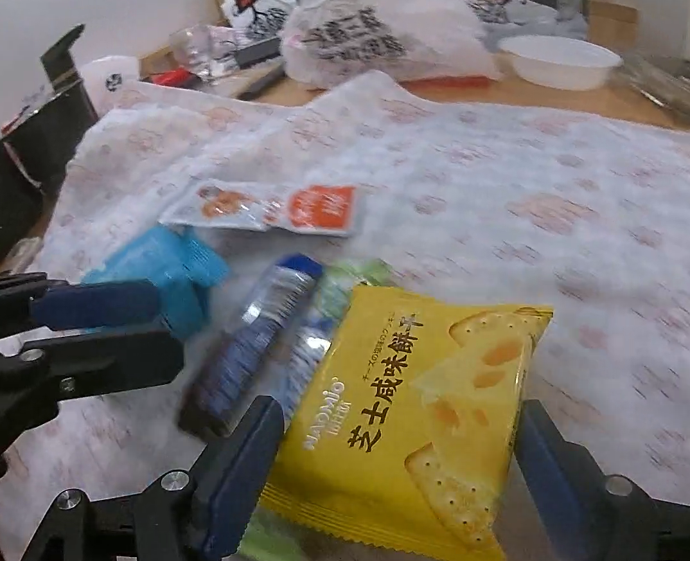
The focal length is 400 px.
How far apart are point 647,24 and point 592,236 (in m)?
1.570

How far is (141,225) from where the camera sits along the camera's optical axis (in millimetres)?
302

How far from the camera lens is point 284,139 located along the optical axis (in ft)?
0.979

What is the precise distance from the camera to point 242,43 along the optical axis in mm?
1603

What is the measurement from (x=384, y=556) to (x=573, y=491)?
73 mm

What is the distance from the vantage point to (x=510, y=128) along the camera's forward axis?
283 millimetres

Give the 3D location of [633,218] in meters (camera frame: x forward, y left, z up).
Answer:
(0.186, -0.168, 0.039)

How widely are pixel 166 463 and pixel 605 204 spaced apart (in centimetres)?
27.5

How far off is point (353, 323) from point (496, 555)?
9.0 centimetres

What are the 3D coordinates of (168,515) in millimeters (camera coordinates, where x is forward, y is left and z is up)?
(64, 37, -46)

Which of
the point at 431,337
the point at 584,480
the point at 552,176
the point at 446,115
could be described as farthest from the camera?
the point at 446,115

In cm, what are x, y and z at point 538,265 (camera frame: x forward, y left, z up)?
(17.9, -9.5, 0.8)

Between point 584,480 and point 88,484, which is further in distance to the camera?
point 88,484

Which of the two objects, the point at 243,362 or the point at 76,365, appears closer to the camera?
the point at 76,365

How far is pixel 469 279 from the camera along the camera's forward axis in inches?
7.23

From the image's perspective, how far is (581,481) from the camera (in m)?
0.066

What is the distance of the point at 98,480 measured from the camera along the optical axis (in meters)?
0.149

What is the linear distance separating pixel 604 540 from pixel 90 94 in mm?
1815

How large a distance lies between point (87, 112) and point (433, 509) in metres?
0.654

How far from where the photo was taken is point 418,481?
3.70 inches

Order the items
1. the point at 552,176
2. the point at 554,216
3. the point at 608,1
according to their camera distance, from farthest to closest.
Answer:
the point at 608,1 → the point at 552,176 → the point at 554,216

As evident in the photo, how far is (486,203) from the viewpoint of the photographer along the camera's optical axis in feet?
0.729
